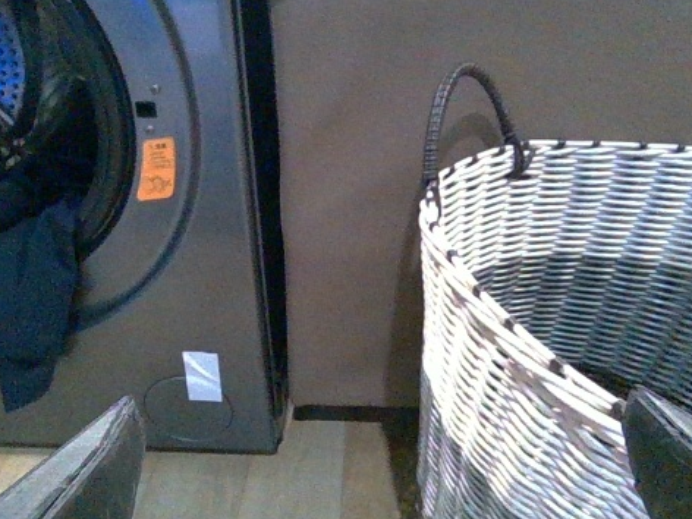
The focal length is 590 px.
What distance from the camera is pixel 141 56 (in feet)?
1.66

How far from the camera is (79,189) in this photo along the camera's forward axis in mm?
640

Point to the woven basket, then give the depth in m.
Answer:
[585,358], 0.683 m

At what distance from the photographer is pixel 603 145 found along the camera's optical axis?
0.55m

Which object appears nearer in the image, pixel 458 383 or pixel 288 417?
pixel 458 383

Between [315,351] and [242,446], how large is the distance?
177mm

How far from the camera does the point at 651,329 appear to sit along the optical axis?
650 mm

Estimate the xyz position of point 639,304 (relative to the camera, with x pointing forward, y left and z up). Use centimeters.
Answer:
(63.5, -31.5, -4.8)

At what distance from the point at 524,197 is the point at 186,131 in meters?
0.33

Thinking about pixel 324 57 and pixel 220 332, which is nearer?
pixel 324 57

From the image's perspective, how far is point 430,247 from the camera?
15.72 inches

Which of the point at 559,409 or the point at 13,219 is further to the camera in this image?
the point at 13,219

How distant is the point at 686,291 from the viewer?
2.023 feet

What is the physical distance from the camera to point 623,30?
482 millimetres

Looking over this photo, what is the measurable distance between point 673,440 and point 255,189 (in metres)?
0.51

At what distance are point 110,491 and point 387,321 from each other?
57.3cm

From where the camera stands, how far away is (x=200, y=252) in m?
0.59

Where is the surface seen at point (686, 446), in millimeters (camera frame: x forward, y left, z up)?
(85, -49, -27)
